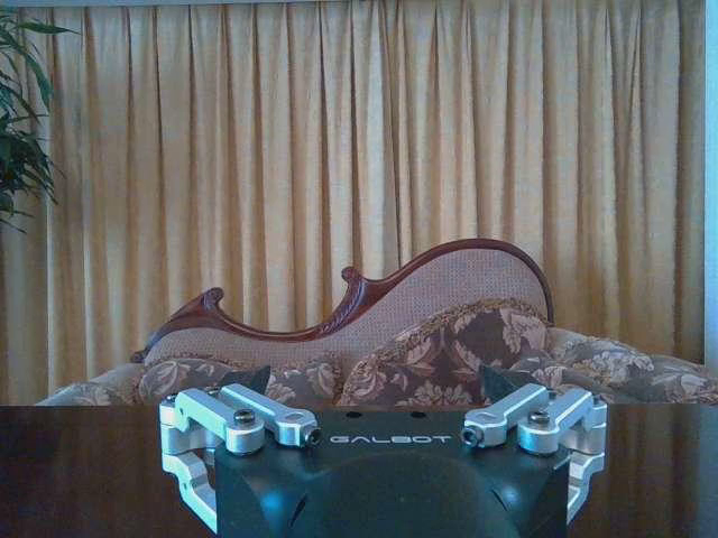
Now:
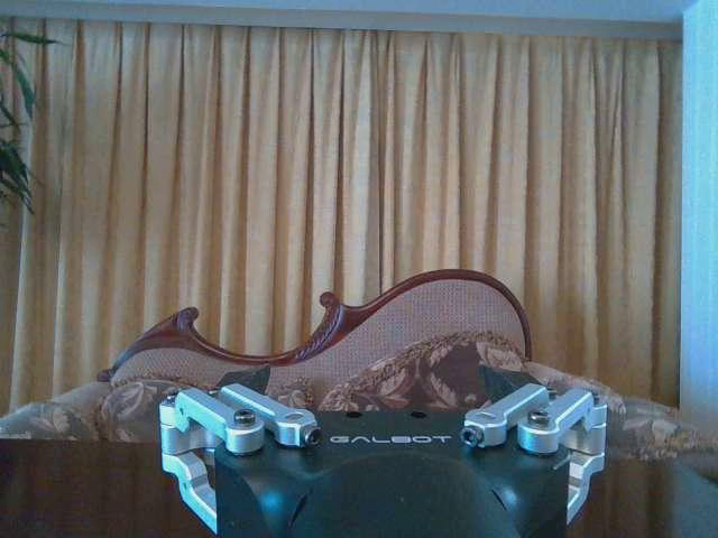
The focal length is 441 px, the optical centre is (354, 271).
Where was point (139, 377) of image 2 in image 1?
[172, 356]
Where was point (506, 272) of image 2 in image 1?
[525, 239]
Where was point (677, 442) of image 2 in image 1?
[707, 394]
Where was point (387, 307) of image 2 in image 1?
[408, 279]
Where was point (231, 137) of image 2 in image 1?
[244, 117]
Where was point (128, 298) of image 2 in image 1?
[153, 282]
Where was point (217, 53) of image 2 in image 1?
[224, 33]
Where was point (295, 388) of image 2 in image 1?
[322, 361]
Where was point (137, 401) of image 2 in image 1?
[172, 379]
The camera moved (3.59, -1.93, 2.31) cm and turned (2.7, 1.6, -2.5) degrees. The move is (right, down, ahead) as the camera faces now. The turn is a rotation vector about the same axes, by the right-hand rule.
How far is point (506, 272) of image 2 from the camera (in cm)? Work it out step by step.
Same point in image 1: (525, 239)
Lens distortion: small
Corrected for the turn = (525, 239) rotated by (-2.7, -1.6, 2.5) degrees = (511, 267)
Shift in x = 511 - 506 = 5 px, too small to triangulate
Depth by eye ≈ 230.5 cm
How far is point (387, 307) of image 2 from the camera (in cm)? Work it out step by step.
Same point in image 1: (408, 279)
Lens distortion: small
Corrected for the turn = (408, 279) rotated by (-2.7, -1.6, 2.5) degrees = (395, 302)
Shift in x = 395 - 387 = 8 px, too small to triangulate
Depth by eye ≈ 175.0 cm
